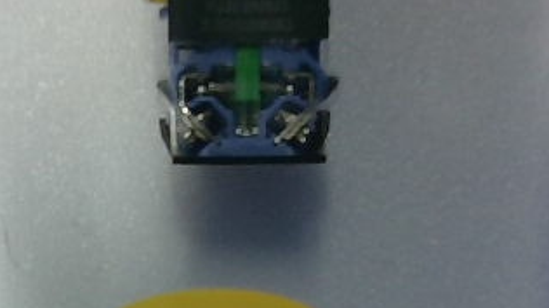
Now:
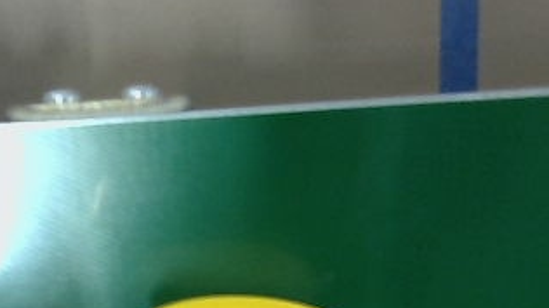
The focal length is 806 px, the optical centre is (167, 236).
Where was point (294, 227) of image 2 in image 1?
out of view
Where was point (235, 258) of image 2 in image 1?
out of view
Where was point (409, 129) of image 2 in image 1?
out of view
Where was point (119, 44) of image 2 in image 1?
out of view
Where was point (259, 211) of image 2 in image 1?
out of view
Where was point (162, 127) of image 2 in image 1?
out of view
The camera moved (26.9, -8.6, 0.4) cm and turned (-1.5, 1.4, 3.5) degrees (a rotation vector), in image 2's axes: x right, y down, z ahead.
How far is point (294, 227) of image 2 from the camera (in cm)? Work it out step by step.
In image 1: out of view, so can't triangulate
Estimated depth ≈ 15.0 cm
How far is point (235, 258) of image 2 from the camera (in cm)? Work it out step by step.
In image 1: out of view, so can't triangulate
Estimated depth ≈ 15.1 cm
